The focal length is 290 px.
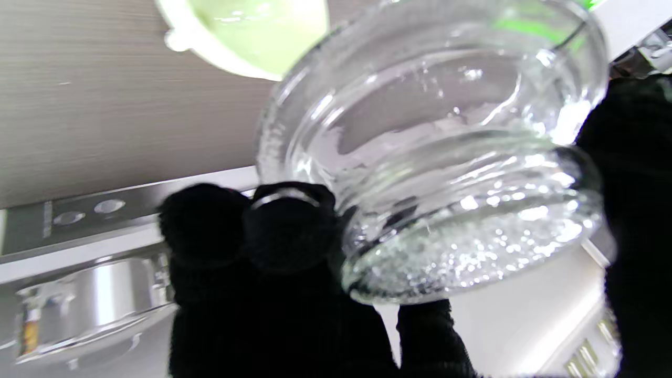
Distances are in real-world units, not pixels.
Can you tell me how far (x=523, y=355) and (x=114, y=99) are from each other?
0.62 m

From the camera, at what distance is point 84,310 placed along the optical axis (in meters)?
0.32

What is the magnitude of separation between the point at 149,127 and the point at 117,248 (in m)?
0.17

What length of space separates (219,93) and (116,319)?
11.14 inches

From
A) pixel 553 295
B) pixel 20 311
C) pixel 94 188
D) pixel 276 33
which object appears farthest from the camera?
pixel 553 295

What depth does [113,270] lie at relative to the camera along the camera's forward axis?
35.0 centimetres

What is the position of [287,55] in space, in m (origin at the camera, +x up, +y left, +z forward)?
(0.092, 0.039, 0.202)

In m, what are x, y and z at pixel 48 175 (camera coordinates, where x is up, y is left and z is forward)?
(0.013, 0.331, 0.317)

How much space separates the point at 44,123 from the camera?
259mm

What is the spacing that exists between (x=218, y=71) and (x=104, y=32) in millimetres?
92

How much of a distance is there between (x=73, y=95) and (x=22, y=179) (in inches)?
5.88

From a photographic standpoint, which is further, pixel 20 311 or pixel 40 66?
pixel 20 311

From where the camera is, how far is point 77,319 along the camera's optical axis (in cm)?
31.3

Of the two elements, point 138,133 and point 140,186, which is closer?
point 138,133

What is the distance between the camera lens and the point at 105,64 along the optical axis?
0.23m

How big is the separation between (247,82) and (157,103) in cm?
9.3

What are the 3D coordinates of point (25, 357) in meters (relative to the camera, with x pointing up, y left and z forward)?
(-0.174, 0.323, 0.283)

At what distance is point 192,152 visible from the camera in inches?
15.28

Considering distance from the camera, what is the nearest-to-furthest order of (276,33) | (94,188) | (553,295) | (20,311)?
(276,33) → (20,311) → (94,188) → (553,295)

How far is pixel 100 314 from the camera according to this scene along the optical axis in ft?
1.05

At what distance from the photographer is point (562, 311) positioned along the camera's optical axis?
1.679ft

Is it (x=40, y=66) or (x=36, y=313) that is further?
(x=36, y=313)

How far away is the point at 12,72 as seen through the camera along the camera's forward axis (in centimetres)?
21.0
